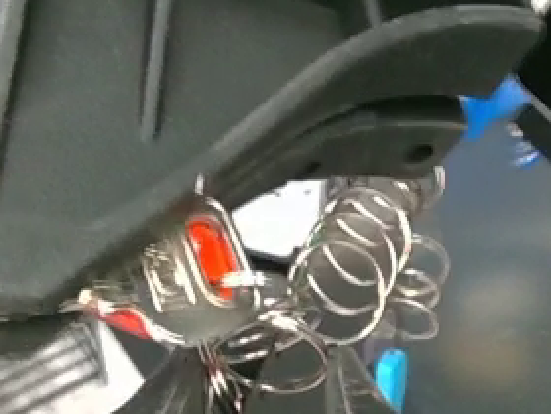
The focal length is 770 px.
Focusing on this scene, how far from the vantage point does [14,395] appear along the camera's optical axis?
0.581 metres

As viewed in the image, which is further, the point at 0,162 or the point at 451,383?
the point at 451,383

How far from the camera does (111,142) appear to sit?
116 millimetres

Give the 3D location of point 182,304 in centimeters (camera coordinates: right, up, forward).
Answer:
(-1.4, -1.5, 11.6)

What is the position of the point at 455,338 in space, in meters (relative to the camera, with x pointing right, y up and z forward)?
(0.154, -0.112, 0.648)

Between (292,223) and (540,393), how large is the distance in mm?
276

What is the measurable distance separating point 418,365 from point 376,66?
520 mm

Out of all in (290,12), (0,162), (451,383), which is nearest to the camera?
(0,162)

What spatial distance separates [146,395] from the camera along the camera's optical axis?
111 mm

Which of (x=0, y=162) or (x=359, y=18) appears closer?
(x=0, y=162)

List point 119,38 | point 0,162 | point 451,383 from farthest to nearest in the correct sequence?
point 451,383 → point 119,38 → point 0,162

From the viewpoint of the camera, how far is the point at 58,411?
575mm

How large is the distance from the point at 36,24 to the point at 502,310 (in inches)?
24.13

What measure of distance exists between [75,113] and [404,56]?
60 millimetres

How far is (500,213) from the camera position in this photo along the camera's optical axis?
760 mm

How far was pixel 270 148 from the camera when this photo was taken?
0.133 meters

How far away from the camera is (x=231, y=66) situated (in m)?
0.135

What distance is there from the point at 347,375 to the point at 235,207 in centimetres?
3.8

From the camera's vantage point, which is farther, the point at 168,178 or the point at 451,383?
the point at 451,383

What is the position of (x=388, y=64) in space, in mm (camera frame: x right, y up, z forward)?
(20, 26, 141)

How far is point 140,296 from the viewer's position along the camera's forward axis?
114mm

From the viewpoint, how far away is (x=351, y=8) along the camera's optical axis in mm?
147
